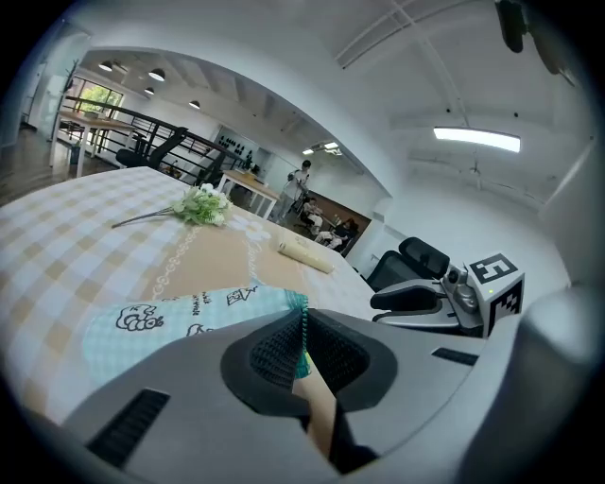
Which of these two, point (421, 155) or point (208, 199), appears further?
point (421, 155)

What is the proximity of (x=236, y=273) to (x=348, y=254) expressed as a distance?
13.117 ft

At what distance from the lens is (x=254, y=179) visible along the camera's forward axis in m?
2.335

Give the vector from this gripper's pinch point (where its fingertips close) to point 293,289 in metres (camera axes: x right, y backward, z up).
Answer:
(-0.029, -0.228, -0.066)

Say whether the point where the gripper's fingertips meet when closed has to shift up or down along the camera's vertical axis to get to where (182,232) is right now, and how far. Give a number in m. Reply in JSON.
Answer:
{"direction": "up", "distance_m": 0.074}

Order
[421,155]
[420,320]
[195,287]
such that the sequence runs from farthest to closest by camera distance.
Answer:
1. [421,155]
2. [195,287]
3. [420,320]

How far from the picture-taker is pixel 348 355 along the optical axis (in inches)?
2.43

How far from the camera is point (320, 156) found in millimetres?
5318

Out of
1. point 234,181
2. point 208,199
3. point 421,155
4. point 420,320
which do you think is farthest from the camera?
point 421,155

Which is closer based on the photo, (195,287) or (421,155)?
(195,287)

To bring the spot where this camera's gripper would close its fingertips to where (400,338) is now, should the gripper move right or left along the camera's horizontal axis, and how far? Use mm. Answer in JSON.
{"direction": "right", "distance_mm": 42}

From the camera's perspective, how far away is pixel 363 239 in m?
3.760

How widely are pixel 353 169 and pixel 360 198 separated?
55.87 inches

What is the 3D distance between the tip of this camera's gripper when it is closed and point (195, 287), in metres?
0.197

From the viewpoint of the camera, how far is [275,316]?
94 millimetres

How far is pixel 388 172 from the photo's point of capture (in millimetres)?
2888

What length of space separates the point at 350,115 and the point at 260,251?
10.323 feet

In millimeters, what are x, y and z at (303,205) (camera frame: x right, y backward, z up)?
(59, -4328, 1090)

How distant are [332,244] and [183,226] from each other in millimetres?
3161

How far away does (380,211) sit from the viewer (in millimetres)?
3447

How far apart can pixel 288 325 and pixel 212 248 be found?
0.292 metres

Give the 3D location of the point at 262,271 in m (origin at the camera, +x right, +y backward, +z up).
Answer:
(-0.096, -0.334, -0.075)

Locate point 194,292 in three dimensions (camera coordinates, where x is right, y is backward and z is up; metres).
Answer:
(-0.166, -0.183, -0.080)

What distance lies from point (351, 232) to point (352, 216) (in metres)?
0.961

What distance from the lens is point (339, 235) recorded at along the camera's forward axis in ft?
11.443

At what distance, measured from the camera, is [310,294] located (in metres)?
0.361

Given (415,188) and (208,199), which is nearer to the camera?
(208,199)
